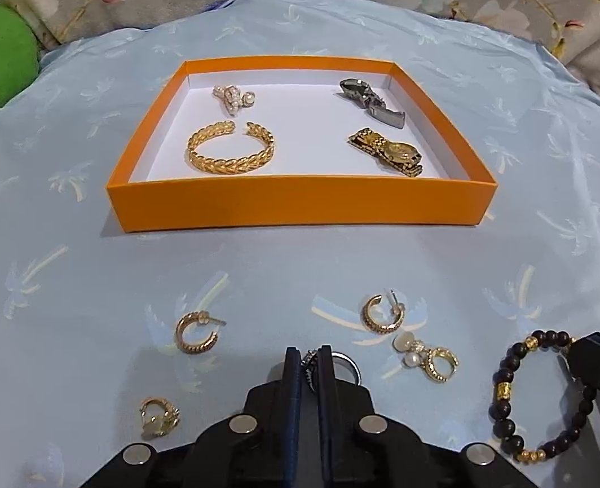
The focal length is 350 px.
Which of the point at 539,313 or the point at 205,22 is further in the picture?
the point at 205,22

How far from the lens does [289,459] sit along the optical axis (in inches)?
2.58

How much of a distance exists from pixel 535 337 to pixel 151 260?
192mm

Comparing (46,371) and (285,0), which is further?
(285,0)

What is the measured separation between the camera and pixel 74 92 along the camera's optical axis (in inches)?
12.56

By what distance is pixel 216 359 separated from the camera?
0.129 m

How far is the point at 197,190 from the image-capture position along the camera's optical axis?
0.158 metres

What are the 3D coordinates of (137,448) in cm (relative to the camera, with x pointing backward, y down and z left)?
(-6.2, 4.5, 3.7)

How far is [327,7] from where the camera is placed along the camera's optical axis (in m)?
0.415

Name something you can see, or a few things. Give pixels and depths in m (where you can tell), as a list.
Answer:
- silver ring (342, 367)
- orange box (302, 205): 0.171 m

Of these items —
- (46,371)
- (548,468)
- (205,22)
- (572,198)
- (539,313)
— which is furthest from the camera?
(205,22)

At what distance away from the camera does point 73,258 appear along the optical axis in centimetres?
16.1

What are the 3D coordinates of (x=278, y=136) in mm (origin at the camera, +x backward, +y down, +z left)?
(-246, -79, 16)

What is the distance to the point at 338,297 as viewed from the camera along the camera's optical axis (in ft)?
0.501

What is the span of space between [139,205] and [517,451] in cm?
20.5

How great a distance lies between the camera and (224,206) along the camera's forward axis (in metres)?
0.168

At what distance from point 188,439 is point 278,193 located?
0.376 ft

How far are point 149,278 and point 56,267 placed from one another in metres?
0.062
